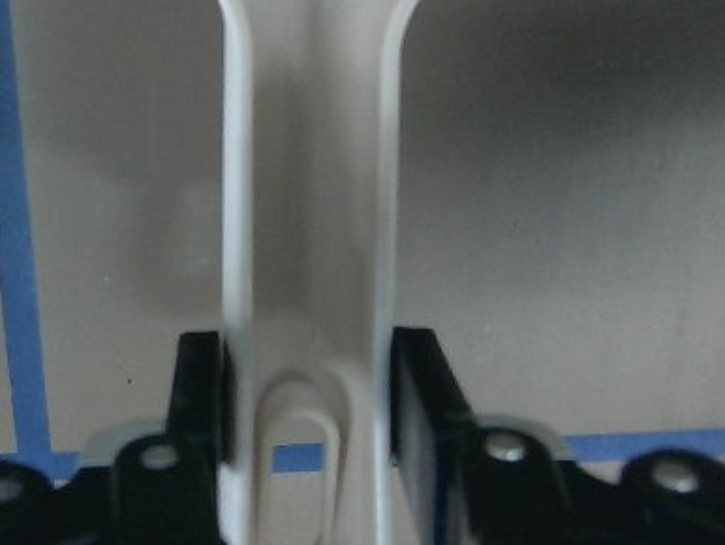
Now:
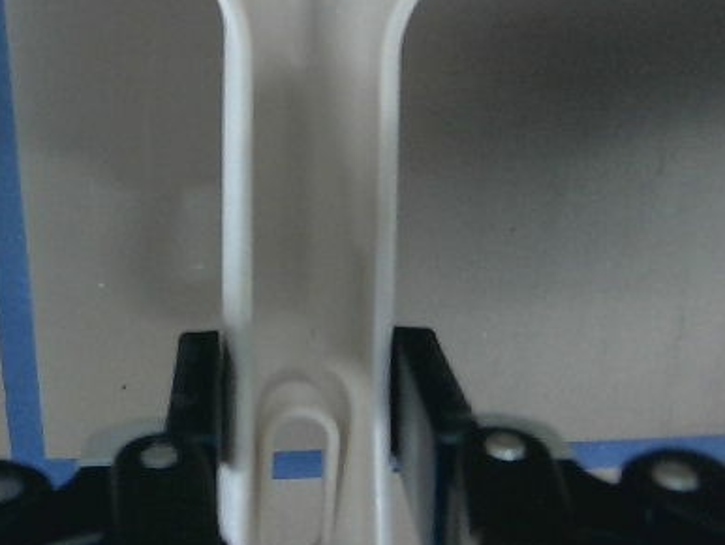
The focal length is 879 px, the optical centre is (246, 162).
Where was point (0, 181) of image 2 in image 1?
[5, 176]
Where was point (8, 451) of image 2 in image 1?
[14, 445]
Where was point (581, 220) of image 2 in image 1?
[582, 213]
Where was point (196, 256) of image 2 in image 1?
[200, 250]
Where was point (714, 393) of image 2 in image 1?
[715, 385]
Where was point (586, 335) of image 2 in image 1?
[588, 327]
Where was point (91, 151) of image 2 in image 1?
[95, 145]
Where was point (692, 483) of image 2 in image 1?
on the gripper
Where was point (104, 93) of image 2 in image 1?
[108, 87]
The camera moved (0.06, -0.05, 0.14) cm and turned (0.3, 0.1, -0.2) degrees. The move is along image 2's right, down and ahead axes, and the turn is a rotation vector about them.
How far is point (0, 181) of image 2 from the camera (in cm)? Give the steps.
Match in image 1: (5, 176)
Lens distortion: small
Corrected for the turn = (5, 176) rotated by (-0.3, -0.1, 0.2) degrees = (3, 180)
Shift in x = 3 - 0 = 3 px, too small to triangulate
Depth by eye ≈ 23.2 cm
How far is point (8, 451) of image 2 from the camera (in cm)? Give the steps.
Match in image 1: (14, 445)
Lens distortion: small
Corrected for the turn = (14, 445) rotated by (-0.3, -0.1, 0.2) degrees = (11, 449)
Shift in x = 11 - 8 = 3 px, too small to triangulate
Depth by eye ≈ 25.6 cm
